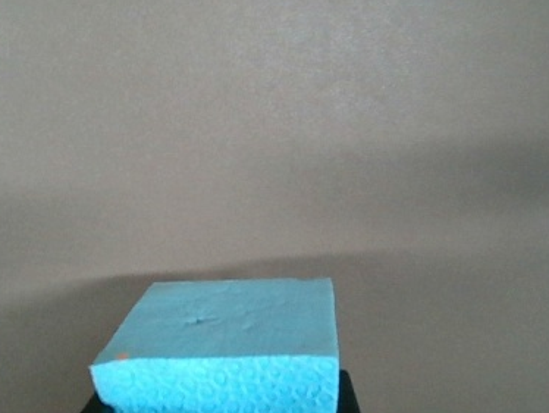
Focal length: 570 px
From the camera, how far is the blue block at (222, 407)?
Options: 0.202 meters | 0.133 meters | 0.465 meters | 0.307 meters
0.133 meters
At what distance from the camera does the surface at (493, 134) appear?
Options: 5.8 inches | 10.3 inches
10.3 inches
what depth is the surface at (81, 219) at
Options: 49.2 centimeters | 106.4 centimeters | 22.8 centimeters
22.8 centimeters
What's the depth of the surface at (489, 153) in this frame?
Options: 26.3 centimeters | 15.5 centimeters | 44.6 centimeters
26.3 centimeters
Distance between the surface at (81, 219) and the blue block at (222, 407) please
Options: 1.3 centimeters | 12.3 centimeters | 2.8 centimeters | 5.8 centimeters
12.3 centimeters
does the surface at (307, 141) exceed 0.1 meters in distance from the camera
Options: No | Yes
Yes
